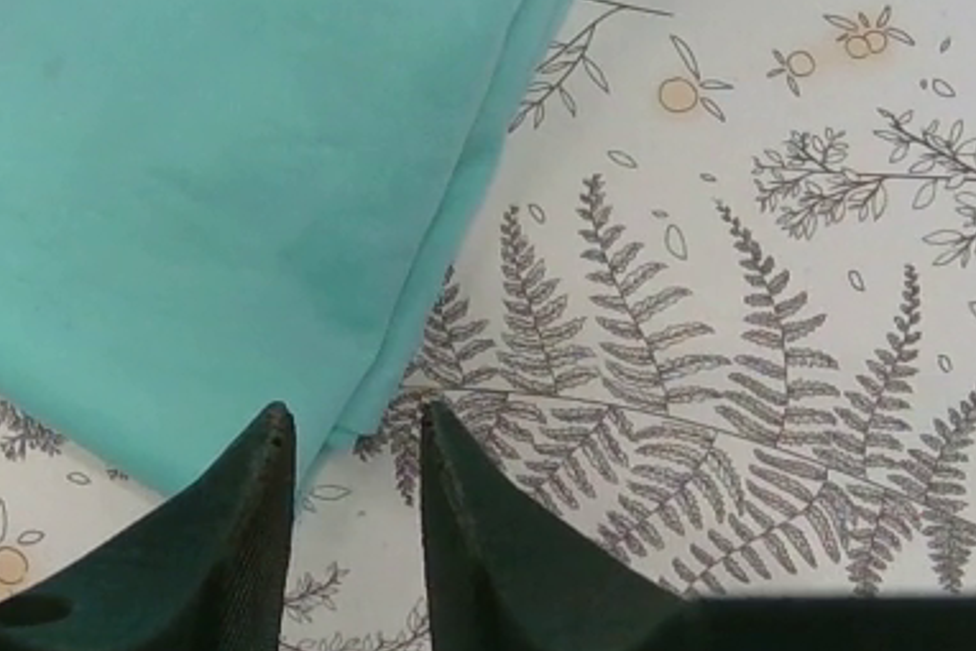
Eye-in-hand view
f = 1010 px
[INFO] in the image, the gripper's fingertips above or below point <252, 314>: below
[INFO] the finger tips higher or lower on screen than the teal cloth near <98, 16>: lower
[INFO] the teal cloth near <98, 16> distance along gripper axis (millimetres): 104
